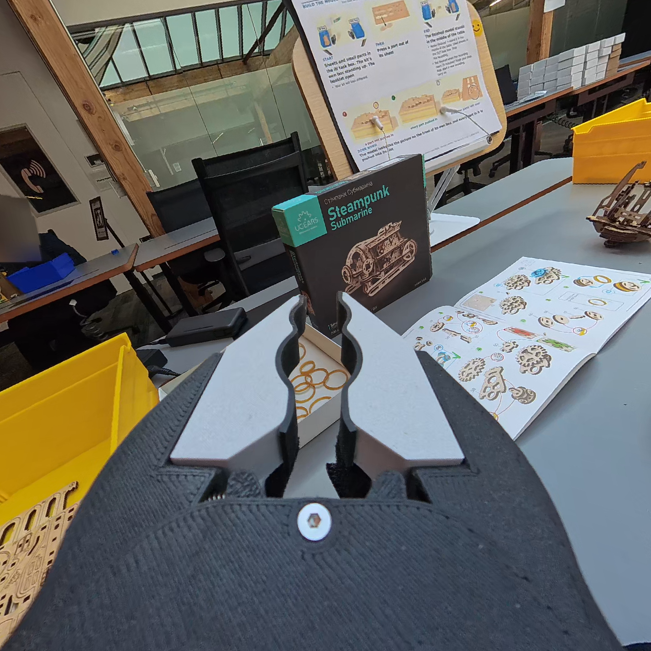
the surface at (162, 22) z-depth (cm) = 302
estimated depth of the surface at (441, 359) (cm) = 28
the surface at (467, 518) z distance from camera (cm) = 5
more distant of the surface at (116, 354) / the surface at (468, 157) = surface at (468, 157)
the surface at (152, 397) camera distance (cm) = 31
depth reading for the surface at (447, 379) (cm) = 8
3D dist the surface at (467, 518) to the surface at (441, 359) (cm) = 24
